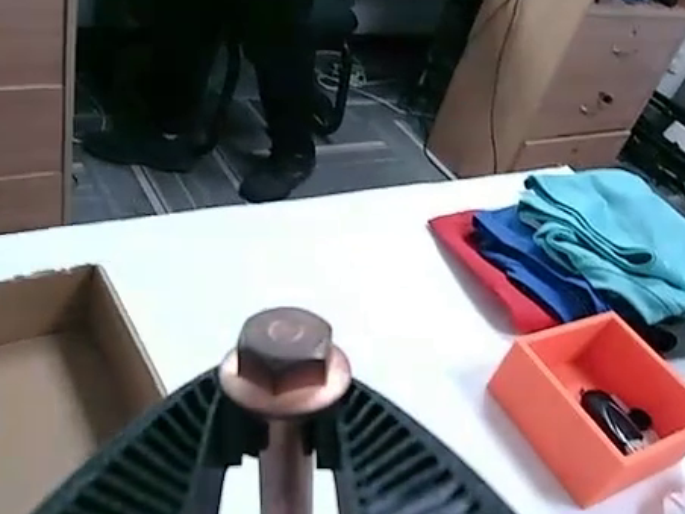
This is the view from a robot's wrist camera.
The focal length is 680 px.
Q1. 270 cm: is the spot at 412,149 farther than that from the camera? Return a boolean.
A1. False

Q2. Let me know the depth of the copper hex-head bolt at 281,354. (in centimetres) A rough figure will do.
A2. 11 cm.

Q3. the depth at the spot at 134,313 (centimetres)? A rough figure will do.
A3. 44 cm.

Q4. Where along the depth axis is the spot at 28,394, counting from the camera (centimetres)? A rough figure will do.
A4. 37 cm.

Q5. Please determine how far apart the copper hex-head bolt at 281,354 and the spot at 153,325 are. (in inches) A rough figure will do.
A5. 14 in.

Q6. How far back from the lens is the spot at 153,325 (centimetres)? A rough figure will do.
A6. 44 cm.

